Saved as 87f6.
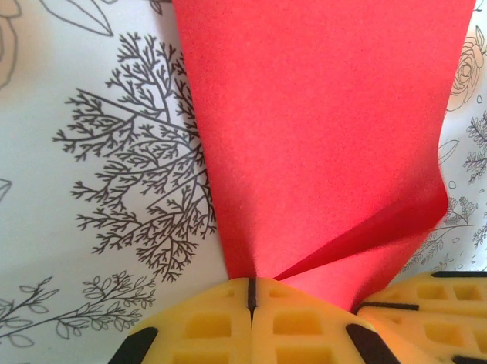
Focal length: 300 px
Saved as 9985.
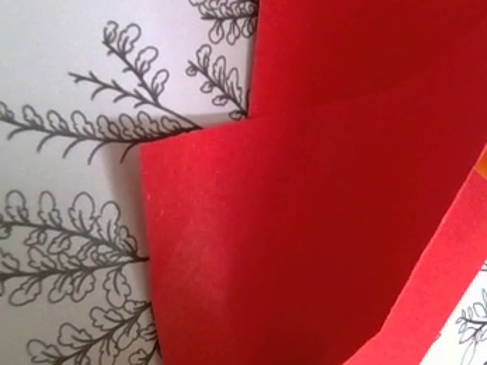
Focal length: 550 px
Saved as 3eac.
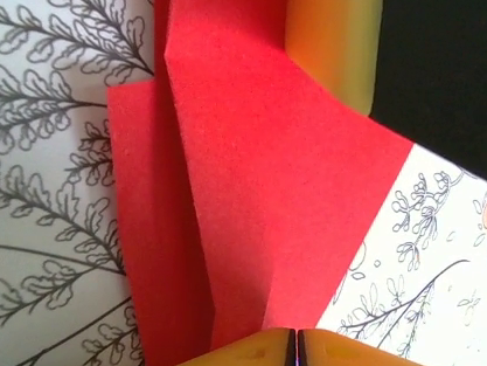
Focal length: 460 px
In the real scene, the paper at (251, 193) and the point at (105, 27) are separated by 4.0 cm, point to point.
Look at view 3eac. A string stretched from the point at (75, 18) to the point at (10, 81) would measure 1.3 cm.
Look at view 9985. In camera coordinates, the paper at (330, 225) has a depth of 8.4 cm.
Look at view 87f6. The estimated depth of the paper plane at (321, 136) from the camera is 8.8 cm.
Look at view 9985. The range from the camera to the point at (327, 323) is 8.4 cm.
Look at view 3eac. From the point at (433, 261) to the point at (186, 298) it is 10.1 cm.
